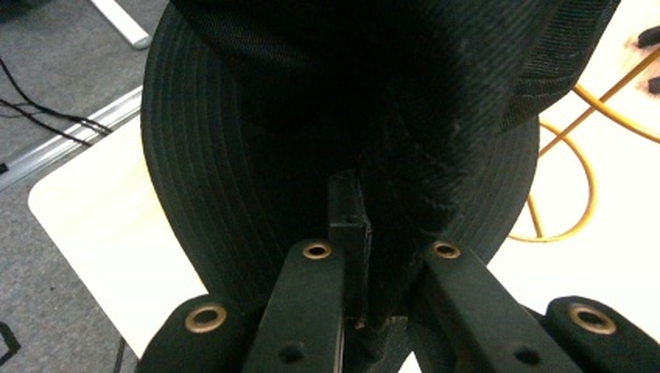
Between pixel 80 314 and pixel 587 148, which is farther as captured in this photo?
pixel 80 314

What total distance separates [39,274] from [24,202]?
24.4cm

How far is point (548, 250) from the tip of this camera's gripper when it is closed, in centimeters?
30.9

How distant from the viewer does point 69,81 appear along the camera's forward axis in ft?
3.928

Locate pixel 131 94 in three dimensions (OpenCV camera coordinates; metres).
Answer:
(-0.687, -0.321, 1.160)

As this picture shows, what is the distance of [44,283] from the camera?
914mm

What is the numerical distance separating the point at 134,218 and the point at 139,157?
0.234 ft

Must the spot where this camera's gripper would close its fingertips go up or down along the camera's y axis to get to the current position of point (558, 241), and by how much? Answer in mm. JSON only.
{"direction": "down", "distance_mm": 48}

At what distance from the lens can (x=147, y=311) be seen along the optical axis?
0.305m

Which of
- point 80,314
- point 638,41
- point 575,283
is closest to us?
point 575,283

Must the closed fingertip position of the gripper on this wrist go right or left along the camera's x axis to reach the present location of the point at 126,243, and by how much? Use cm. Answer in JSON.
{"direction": "left", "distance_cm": 21.1}

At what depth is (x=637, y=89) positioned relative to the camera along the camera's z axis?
425 millimetres

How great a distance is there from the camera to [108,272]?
0.320m

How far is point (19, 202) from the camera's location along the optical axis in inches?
39.77

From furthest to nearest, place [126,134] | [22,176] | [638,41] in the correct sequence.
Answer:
[22,176] → [638,41] → [126,134]

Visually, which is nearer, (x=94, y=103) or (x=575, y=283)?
(x=575, y=283)

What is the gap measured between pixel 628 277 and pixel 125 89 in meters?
1.393

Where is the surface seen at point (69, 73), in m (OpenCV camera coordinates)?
(-0.945, -0.410, 1.213)

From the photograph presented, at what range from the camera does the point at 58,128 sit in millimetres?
1111

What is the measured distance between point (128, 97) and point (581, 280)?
1.312 metres

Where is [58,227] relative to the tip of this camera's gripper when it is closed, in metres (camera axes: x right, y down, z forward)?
(-0.284, 0.034, 0.225)

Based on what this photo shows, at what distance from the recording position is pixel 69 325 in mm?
874

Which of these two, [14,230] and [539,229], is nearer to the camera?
[539,229]

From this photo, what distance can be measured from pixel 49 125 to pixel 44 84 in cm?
19.5

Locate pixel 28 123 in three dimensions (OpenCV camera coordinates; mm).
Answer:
(-1007, -212, 1120)

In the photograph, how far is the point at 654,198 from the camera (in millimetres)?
360

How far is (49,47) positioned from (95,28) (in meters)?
0.177
